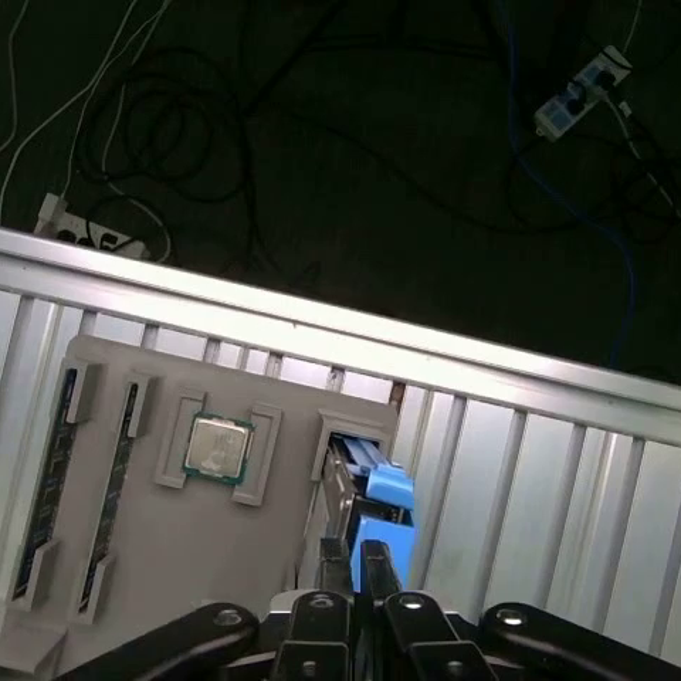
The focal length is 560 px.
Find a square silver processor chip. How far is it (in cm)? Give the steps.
Position in the image: (220, 440)
Endpoints: (189, 441), (246, 454)
Size in the image = sqrt((246 - 189)^2 + (454 - 441)^2) = 58 px
Actual size ≈ 3.5 cm
Distance from the camera = focal length * actual size / size in the image = 560 * 3.5 / 58 = 33.8 cm
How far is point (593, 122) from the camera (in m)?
1.200
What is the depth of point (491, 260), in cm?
119.6
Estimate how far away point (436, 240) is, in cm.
119.3
